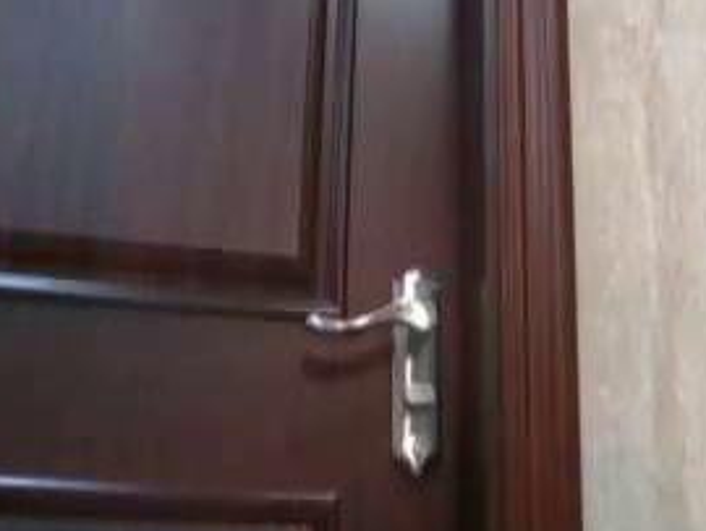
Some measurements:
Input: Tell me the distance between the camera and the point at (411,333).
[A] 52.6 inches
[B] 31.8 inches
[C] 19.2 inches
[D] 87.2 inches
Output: B
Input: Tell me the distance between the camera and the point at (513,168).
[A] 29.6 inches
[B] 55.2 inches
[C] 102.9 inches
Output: A
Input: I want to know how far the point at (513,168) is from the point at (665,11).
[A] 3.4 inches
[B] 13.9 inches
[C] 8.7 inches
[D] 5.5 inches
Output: C
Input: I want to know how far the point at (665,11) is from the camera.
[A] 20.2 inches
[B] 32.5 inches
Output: B
